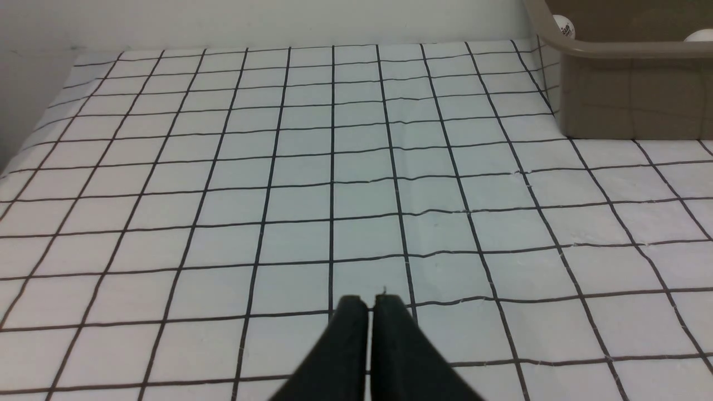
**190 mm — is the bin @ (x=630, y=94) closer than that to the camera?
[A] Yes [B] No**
[B] No

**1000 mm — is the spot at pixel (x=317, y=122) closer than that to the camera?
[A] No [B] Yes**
[B] Yes

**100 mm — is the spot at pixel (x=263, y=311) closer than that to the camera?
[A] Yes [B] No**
[B] No

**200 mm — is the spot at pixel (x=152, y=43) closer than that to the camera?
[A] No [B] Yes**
[A] No

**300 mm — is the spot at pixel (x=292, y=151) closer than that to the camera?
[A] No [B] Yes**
[A] No

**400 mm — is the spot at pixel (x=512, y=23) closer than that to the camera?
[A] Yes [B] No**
[B] No

